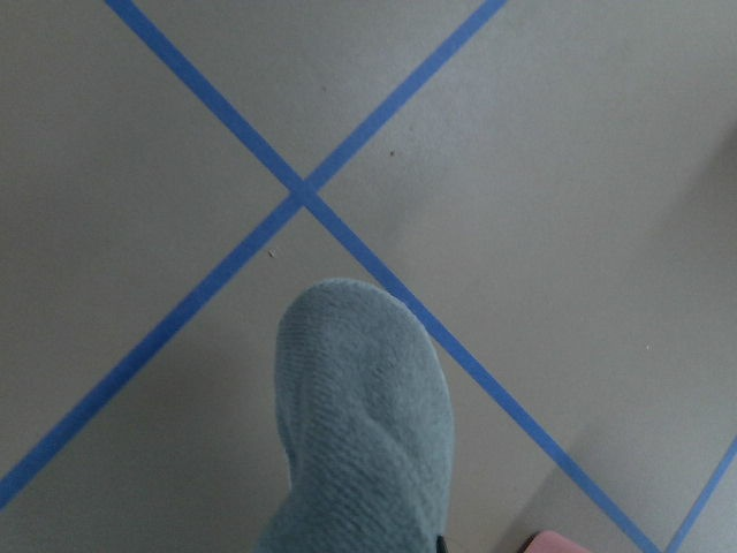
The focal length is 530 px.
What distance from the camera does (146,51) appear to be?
0.880 ft

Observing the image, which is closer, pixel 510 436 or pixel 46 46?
pixel 46 46

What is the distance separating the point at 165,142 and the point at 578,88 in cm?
27.3

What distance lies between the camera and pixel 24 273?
252 mm

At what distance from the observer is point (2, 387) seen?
9.85 inches

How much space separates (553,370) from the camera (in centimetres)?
36.8

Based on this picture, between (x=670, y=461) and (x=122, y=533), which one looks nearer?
(x=122, y=533)

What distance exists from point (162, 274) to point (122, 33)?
0.121 m

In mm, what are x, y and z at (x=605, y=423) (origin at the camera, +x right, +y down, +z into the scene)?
(171, 108, 387)

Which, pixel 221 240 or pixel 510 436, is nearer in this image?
pixel 221 240

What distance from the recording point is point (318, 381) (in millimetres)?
163

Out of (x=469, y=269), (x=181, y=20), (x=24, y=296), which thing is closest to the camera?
(x=24, y=296)

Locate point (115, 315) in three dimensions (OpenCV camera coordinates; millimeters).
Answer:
(-127, 20, 267)

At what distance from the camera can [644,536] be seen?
40.6cm

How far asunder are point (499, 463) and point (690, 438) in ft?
0.589

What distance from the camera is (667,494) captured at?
413 mm

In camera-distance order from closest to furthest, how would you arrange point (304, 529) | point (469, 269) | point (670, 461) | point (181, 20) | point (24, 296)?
point (304, 529) < point (24, 296) < point (181, 20) < point (469, 269) < point (670, 461)

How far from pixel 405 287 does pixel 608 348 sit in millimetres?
169

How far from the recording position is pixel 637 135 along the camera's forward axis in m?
0.388

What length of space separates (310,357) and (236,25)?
0.665 ft

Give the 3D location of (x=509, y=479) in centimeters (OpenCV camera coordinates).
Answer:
(9.4, 13.8, 35.8)

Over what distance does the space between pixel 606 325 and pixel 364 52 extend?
25.2 cm

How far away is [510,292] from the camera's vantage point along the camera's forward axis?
13.91 inches
